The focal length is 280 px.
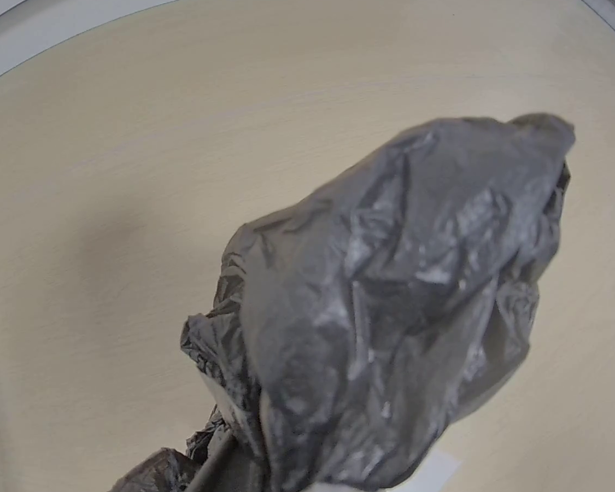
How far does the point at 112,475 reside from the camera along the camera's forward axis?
11.3 cm

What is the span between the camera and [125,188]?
0.179 metres

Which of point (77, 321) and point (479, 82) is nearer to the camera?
point (77, 321)

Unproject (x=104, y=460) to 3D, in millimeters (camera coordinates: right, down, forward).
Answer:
(-117, 127, 115)

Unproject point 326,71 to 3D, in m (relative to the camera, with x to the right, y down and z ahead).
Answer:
(0.021, -0.164, 0.245)

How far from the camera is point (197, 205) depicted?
0.180m

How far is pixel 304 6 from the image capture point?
0.297m

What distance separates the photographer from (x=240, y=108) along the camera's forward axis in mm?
216

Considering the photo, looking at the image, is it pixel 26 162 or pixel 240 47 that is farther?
pixel 240 47

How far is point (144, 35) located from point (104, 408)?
376 millimetres

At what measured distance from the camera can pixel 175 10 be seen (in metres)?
0.278

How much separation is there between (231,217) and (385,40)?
0.277 metres

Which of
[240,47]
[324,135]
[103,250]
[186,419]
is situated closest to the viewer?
[186,419]

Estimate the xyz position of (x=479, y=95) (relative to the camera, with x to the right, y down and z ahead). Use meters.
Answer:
(0.189, -0.163, 0.265)

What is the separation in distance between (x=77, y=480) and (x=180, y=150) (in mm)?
239

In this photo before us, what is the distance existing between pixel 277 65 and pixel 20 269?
0.280 metres

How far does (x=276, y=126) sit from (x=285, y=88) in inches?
1.88

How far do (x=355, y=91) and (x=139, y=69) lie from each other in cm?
21.3

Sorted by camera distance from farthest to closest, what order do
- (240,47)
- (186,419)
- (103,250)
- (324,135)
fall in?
(240,47) → (324,135) → (103,250) → (186,419)

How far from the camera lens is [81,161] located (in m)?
0.184

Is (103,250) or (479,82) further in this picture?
(479,82)

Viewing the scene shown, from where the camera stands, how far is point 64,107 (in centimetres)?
20.4

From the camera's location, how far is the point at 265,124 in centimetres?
21.2
